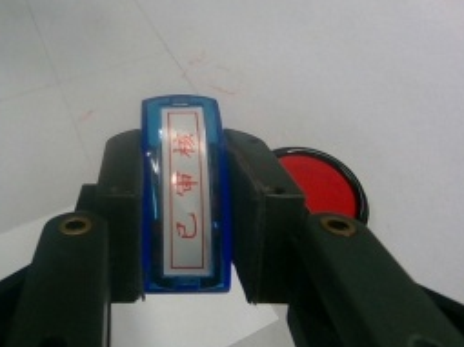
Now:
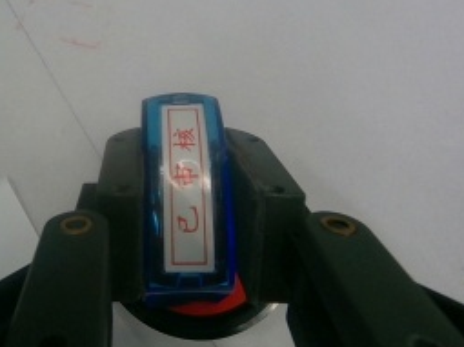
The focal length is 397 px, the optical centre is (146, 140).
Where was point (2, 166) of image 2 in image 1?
hidden
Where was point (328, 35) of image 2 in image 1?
[384, 104]
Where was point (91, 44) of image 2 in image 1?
[231, 92]
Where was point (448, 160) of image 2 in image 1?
out of view
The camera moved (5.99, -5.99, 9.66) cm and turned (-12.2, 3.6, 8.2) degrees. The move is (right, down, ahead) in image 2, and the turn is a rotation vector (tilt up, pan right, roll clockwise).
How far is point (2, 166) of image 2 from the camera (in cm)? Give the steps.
In image 1: hidden, so can't triangulate
Estimated depth ≈ 16.1 cm
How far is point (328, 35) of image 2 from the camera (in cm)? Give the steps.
In image 1: (384, 104)
Lens distortion: small
Without the rotation = (384, 104) rotated by (12.2, -3.6, -8.2) degrees = (349, -14)
Shift in y = -14 - 35 = -49 px
Pixels from centre = -14 - 140 = -154 px
Depth = (focal length · move down - pixels from centre · move ahead) / shift = (397 · (-5.99) - (-154) · 9.66) / (-49) = (-2378.03 - (-1487.64)) / (-49) = -890.39 / (-49) = 18.2 cm
